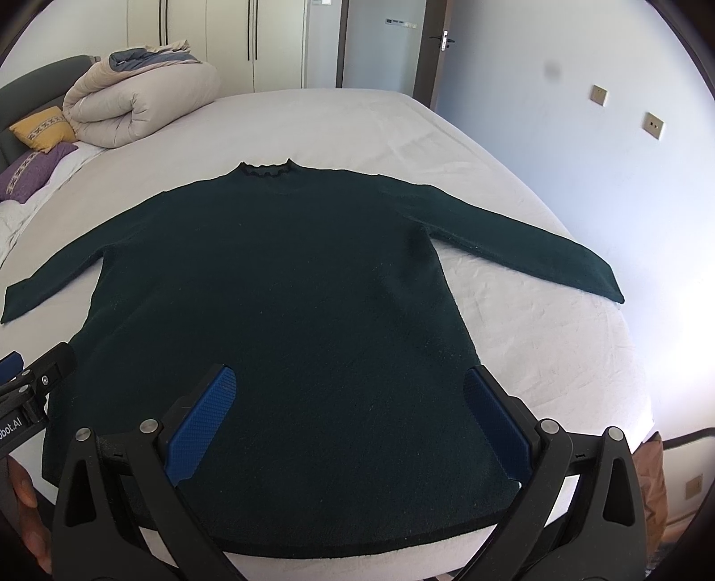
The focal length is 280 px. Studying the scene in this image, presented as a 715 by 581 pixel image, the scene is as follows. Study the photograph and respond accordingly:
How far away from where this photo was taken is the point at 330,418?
25.6cm

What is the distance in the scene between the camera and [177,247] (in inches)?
15.73

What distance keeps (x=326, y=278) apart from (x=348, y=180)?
28.5 centimetres

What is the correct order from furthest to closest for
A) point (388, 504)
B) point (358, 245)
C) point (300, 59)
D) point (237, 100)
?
point (300, 59) → point (237, 100) → point (358, 245) → point (388, 504)

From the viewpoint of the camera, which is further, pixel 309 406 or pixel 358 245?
pixel 358 245

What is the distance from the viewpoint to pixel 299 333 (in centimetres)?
31.8

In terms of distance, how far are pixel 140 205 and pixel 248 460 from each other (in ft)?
2.05

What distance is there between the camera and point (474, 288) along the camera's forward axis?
15.80 inches

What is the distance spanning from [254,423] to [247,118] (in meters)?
1.23

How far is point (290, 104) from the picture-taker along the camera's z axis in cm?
114.9

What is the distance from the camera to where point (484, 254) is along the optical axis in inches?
17.42

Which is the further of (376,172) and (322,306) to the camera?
(376,172)

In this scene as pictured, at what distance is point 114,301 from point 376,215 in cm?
46.9

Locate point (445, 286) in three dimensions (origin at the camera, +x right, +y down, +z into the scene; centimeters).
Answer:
(13.2, -1.0, 38.8)

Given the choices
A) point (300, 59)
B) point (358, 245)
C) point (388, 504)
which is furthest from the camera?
point (300, 59)

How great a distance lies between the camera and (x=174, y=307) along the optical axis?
321mm

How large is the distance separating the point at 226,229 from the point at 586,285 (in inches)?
26.71

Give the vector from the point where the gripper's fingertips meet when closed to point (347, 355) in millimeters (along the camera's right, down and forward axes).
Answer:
(-7, 33, 177)

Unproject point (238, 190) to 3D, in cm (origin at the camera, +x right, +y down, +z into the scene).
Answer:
(-23.9, -21.6, 52.0)

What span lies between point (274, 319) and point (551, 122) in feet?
4.72

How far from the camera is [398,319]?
1.129 ft

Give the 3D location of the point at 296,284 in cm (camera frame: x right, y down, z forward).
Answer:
(-7.5, -1.2, 36.3)

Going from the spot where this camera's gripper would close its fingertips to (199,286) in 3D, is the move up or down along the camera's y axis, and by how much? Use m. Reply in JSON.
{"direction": "up", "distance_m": 0.047}

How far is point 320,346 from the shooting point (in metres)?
0.31

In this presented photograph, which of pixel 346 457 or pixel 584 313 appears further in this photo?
pixel 584 313

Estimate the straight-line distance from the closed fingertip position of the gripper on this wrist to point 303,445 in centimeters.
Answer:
15.9

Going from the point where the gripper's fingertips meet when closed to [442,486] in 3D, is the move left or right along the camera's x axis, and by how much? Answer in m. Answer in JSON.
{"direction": "right", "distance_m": 0.085}
